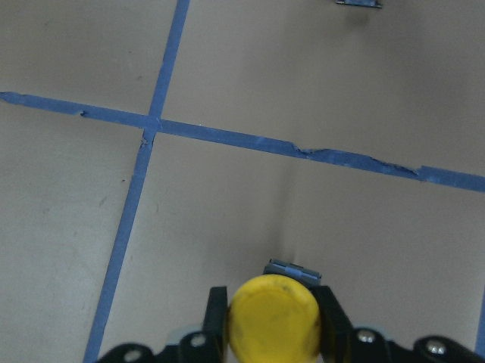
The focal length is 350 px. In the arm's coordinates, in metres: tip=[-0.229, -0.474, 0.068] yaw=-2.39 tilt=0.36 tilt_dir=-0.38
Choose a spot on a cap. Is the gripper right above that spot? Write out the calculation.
Cap: at (273, 317)
Spot straight below the gripper: (269, 308)
Offset right in the picture ≈ 0.004 m
Offset up in the picture ≈ -0.001 m
Picture right, in the arm's axes = (cos(yaw), sin(yaw)) = (cos(-2.39), sin(-2.39)) = (-0.731, -0.683)
Picture up, in the arm's axes = (-sin(yaw), cos(yaw)) = (0.683, -0.731)
Move = offset right · picture right + offset up · picture up = 0.004 · (-0.731, -0.683) + (-0.001) · (0.683, -0.731) = (-0.004, -0.002) m
New position = tip + move = (-0.229, -0.474) + (-0.004, -0.002) = (-0.233, -0.476) m
Length of the move = √((-0.004)² + (-0.002)²) = 0.004 m
Lined up (within 0.02 m)? 0.004 < 0.02, so yes
